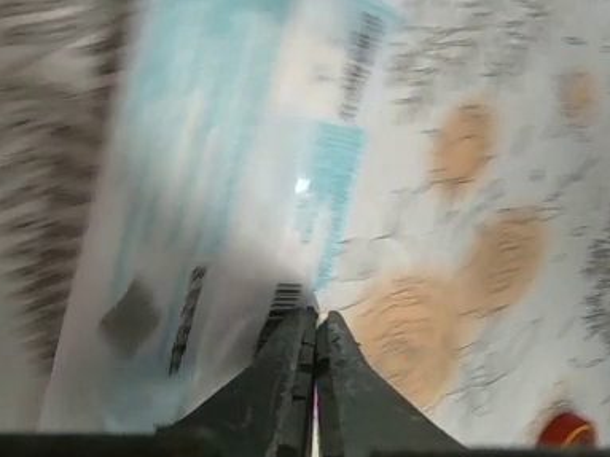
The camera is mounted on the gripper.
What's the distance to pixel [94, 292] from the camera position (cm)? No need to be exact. About 12 centimetres
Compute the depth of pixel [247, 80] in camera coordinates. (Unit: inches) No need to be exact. About 5 inches
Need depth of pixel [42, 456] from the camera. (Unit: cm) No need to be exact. About 3 centimetres
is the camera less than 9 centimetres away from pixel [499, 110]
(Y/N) N
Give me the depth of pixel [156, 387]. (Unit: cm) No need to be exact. About 14 centimetres
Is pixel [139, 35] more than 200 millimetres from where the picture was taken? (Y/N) N
